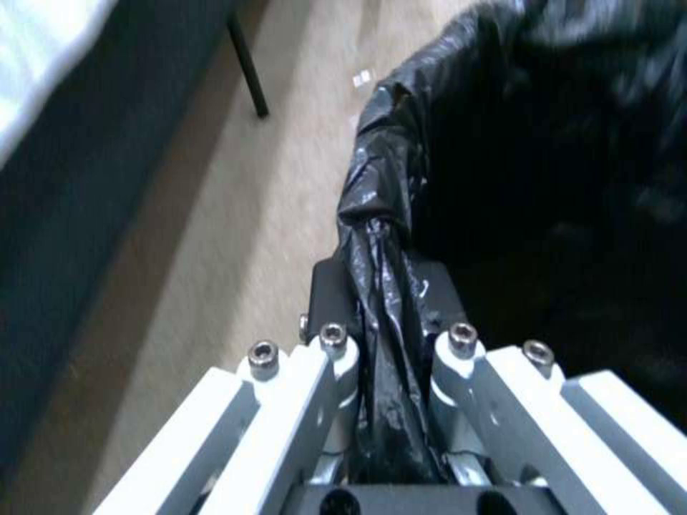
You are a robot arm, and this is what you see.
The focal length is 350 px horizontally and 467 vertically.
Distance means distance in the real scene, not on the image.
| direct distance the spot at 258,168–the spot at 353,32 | 41.1 centimetres |
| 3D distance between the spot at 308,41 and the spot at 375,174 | 93.2 centimetres |
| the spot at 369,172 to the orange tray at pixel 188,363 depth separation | No orange tray in this image |
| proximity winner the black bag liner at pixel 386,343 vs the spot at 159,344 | The black bag liner at pixel 386,343 |
